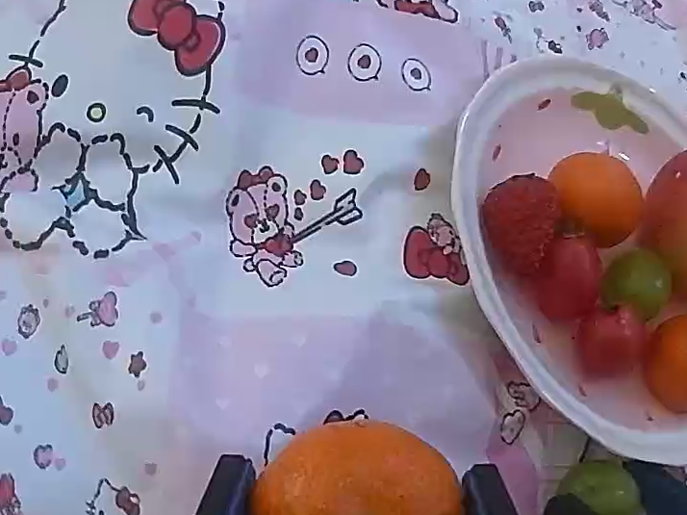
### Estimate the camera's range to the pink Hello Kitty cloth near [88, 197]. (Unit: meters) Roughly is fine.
0.19 m.

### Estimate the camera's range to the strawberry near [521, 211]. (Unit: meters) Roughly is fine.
0.22 m.

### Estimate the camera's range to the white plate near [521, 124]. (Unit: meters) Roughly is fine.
0.26 m.

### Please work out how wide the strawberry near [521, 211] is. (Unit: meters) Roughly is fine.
0.03 m.

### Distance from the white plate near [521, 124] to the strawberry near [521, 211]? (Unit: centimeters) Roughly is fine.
6 cm.

